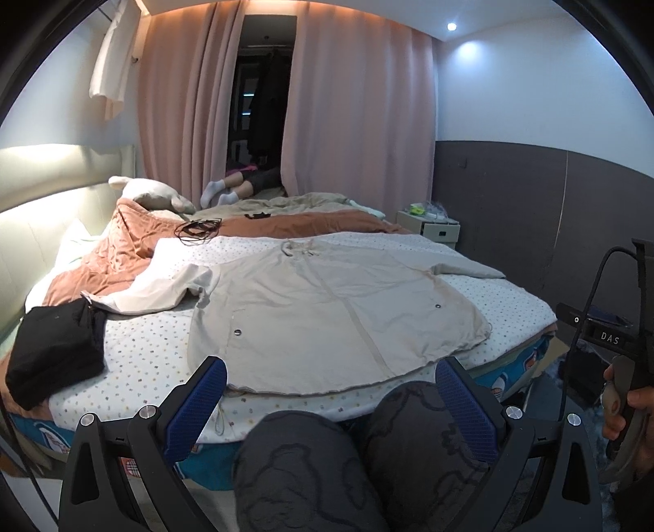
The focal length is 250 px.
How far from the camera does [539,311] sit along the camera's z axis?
604mm

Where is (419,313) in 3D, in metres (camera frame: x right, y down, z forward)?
(0.218, 0.070, 0.573)

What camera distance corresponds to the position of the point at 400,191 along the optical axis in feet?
6.777

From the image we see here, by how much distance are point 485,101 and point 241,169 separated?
2253mm

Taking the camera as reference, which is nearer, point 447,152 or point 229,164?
point 447,152

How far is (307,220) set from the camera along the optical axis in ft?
3.874

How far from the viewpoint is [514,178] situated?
133.7cm

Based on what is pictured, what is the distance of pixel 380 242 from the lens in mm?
1133

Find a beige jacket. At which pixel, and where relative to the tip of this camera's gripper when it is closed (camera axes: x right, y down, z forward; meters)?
[327,303], offset (-0.003, 0.009, 0.459)

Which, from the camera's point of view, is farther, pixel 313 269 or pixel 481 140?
pixel 481 140

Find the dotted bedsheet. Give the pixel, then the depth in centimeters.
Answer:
[143, 347], 40.8 centimeters

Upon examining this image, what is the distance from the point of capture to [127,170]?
131.6 centimetres

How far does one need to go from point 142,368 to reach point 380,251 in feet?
2.969

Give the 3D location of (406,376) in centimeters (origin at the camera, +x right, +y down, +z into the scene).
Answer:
(13.7, 16.1, 40.6)

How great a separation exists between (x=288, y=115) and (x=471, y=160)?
5.049 feet

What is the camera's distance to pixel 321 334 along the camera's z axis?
0.487 meters

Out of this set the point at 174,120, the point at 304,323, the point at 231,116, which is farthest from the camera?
the point at 231,116

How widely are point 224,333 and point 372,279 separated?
464mm

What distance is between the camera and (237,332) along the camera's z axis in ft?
1.578
